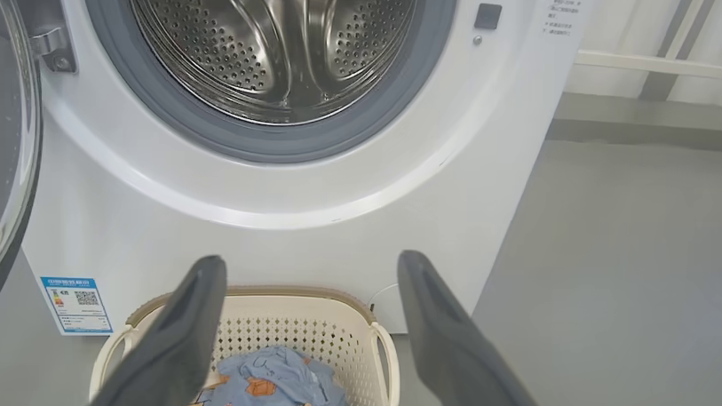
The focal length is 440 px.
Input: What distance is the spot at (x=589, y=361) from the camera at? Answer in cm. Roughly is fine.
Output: 67 cm
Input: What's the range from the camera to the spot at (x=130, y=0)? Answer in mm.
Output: 357 mm
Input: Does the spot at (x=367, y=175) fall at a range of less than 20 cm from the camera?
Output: no
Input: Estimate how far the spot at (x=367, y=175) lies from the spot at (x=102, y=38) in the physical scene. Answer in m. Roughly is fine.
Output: 0.29 m
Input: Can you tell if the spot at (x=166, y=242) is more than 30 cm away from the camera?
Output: yes
